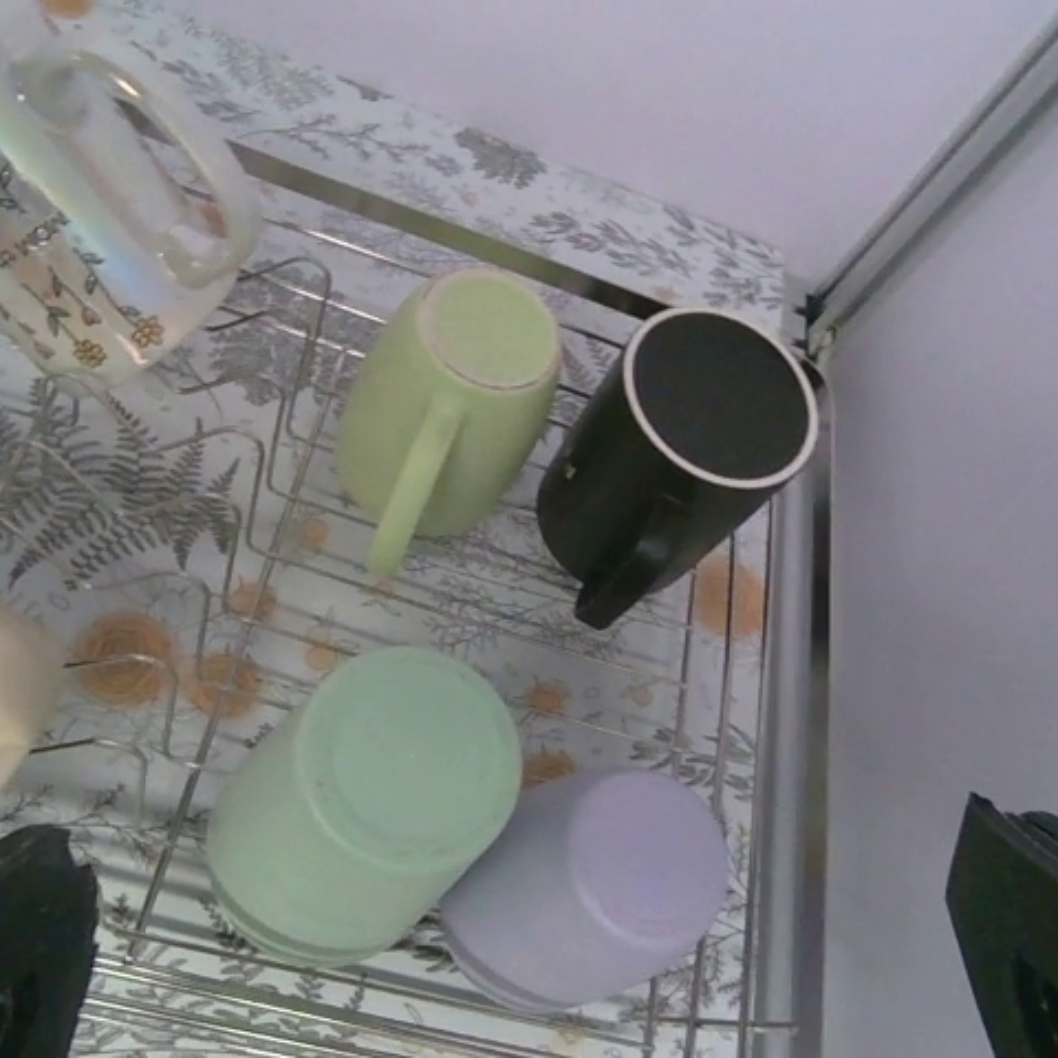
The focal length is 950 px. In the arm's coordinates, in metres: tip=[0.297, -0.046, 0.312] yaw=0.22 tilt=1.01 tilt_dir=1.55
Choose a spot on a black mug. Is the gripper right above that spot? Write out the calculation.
Black mug: at (693, 439)
Spot straight below the gripper: (260, 1016)
Offset right in the image ≈ 0.116 m
Offset up in the image ≈ 0.187 m
Image right, in the arm's axes = (cos(yaw), sin(yaw)) = (cos(0.22), sin(0.22)) = (0.976, 0.218)
Image up, in the arm's axes = (-sin(yaw), cos(yaw)) = (-0.218, 0.976)
Move = offset right × image right + offset up × image up = 0.116 × (0.976, 0.218) + 0.187 × (-0.218, 0.976) = (0.072, 0.208) m
Goal = tip + move = (0.297, -0.046) + (0.072, 0.208) = (0.369, 0.162) m
Length of the move = √(0.072² + 0.208²) = 0.220 m
Lined up (within 0.02 m)? 0.220 ≥ 0.02, so no
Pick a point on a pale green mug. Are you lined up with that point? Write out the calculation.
Pale green mug: at (459, 375)
Spot straight below the gripper: (260, 1016)
Offset right in the image ≈ 0.028 m
Offset up in the image ≈ 0.201 m
Image right, in the arm's axes = (cos(yaw), sin(yaw)) = (cos(0.22), sin(0.22)) = (0.976, 0.218)
Image up, in the arm's axes = (-sin(yaw), cos(yaw)) = (-0.218, 0.976)
Move = offset right × image right + offset up × image up = 0.028 × (0.976, 0.218) + 0.201 × (-0.218, 0.976) = (-0.016, 0.202) m
Goal = tip + move = (0.297, -0.046) + (-0.016, 0.202) = (0.281, 0.156) m
Length of the move = √((-0.016)² + 0.202²) = 0.203 m
Lined up (within 0.02 m)? 0.203 ≥ 0.02, so no
